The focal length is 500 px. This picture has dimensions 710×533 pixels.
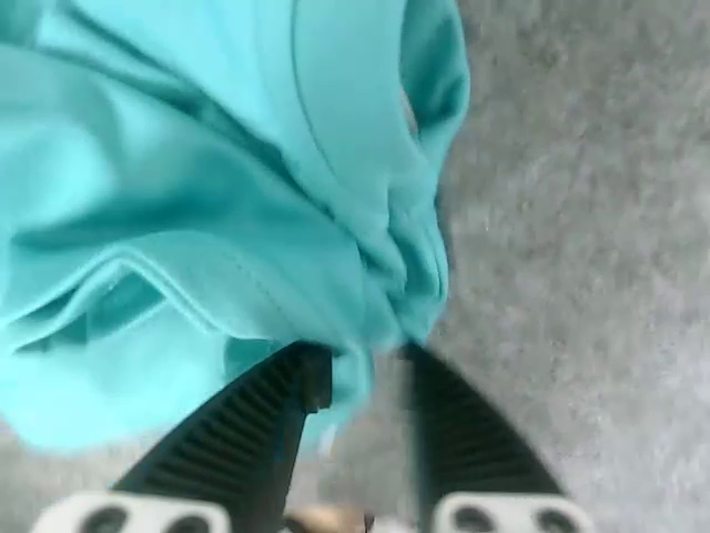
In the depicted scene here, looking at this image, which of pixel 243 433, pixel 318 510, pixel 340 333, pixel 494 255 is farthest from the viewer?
pixel 318 510

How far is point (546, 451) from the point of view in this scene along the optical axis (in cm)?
19.8

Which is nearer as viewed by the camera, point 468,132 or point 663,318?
point 468,132

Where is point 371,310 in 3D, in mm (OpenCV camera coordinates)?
(1, 12, 138)

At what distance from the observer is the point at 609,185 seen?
5.66 inches

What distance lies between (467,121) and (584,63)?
0.102 feet

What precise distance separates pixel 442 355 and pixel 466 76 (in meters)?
0.097

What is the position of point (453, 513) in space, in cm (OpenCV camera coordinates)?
(1.3, 3.6, 7.3)

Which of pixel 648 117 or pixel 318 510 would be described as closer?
pixel 648 117

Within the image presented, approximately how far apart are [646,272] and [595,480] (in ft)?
0.312

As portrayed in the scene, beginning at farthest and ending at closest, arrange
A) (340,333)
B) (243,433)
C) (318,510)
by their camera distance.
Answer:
(318,510)
(340,333)
(243,433)

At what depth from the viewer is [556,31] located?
0.401ft

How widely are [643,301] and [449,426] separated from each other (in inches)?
4.00

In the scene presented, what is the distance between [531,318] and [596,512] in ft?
0.347

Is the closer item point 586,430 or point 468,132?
point 468,132

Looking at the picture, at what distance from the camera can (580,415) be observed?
0.186 metres

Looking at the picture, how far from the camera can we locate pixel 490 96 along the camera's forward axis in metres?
0.131

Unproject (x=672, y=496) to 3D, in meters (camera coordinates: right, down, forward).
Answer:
(0.126, 0.095, 0.206)

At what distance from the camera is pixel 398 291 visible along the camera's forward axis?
0.143 m

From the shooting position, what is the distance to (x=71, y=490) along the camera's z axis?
0.779ft

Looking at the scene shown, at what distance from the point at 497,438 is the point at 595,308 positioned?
0.291 ft

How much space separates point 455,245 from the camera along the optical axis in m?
0.155

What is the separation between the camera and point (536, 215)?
0.488 feet
